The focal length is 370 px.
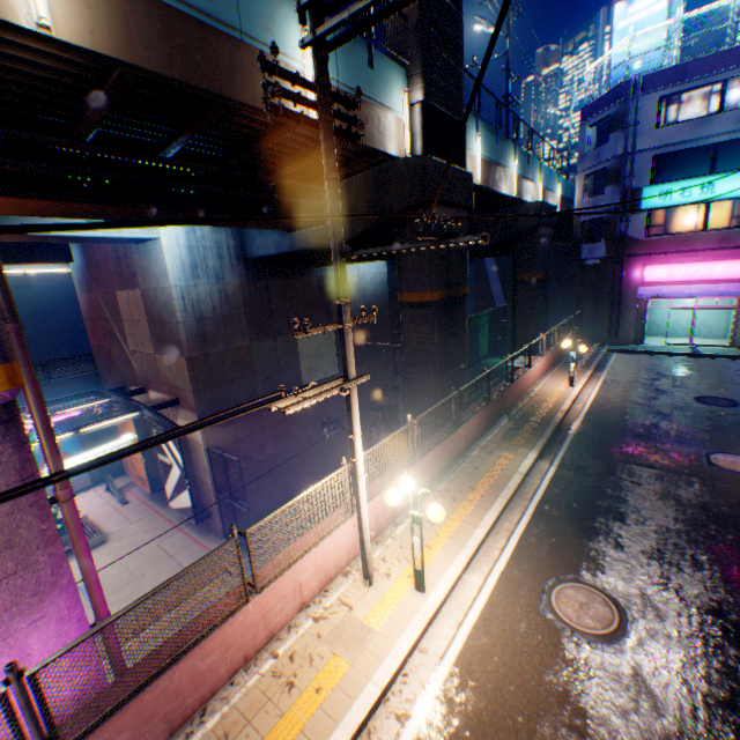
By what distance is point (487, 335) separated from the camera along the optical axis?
49000 millimetres

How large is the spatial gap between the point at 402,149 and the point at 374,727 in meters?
13.7

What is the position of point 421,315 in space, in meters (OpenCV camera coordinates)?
(1.84, -1.96, 13.22)

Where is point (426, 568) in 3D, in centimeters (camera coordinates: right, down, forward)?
(113, 401, 749)

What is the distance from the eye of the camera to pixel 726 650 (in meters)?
5.73

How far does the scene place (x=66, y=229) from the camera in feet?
5.76

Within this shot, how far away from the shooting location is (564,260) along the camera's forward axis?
5719 cm

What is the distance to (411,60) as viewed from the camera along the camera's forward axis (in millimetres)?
11305

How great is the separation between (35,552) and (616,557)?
33.0 ft

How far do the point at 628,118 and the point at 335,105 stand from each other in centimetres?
2198

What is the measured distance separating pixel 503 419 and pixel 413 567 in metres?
8.85

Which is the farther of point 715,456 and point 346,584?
point 715,456

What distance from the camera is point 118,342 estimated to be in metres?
20.3

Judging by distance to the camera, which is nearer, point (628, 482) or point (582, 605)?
point (582, 605)

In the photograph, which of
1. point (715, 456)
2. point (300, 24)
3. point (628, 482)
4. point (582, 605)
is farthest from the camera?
point (715, 456)

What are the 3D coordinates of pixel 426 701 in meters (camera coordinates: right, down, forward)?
(0.81, 4.80, 5.36)

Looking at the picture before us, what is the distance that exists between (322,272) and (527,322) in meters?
13.6

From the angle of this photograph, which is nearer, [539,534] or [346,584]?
[346,584]

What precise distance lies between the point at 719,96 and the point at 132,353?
1341 inches

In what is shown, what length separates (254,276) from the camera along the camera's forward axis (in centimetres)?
1805

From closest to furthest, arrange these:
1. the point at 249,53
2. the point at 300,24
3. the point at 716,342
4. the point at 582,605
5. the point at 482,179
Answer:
the point at 582,605 → the point at 249,53 → the point at 300,24 → the point at 482,179 → the point at 716,342

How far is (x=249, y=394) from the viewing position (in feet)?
60.4

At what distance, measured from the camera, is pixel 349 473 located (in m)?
7.36
